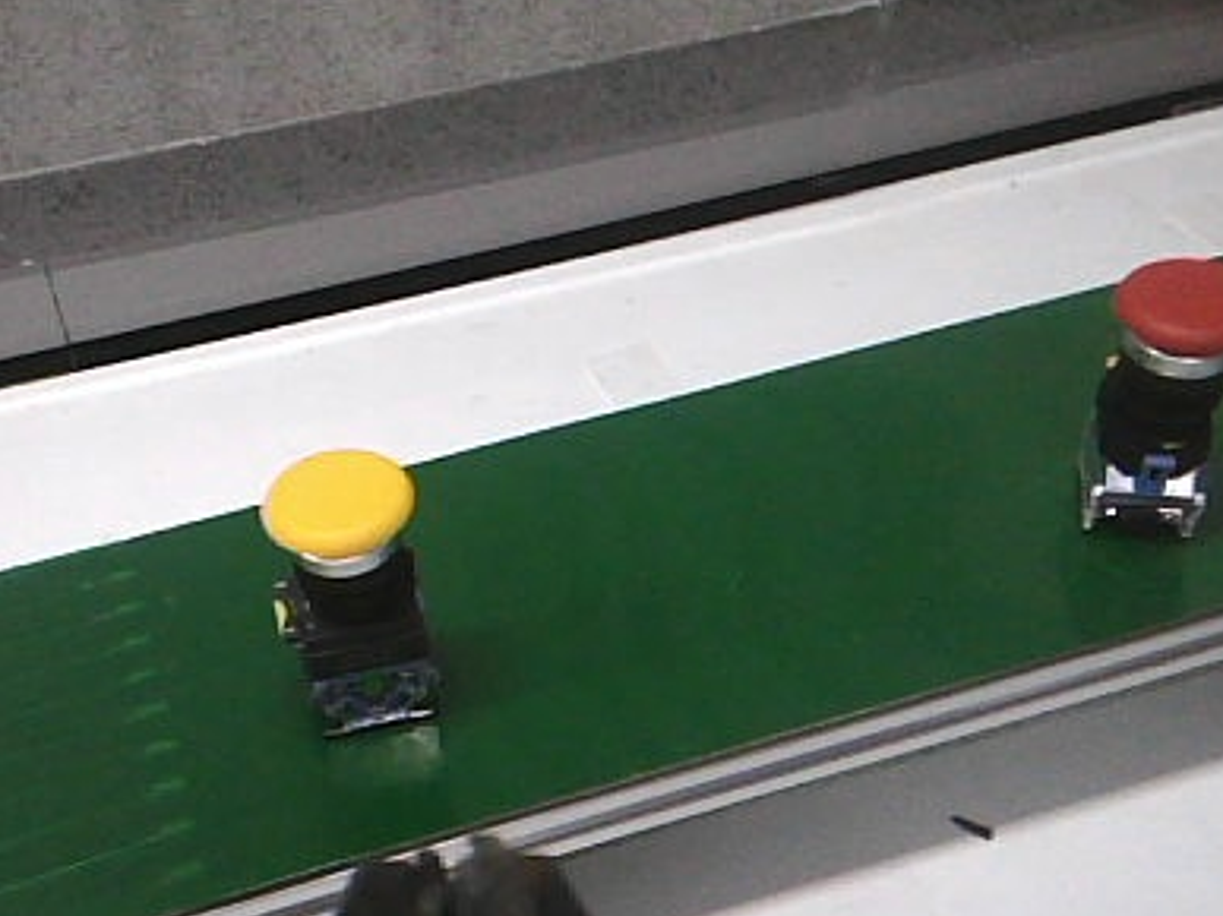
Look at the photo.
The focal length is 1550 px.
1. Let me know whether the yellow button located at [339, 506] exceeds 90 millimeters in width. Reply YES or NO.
NO
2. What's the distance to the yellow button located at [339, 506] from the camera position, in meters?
0.379 meters
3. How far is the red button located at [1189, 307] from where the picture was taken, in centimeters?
41.3 centimeters
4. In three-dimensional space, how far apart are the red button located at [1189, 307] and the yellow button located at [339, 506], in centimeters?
23.2 centimeters
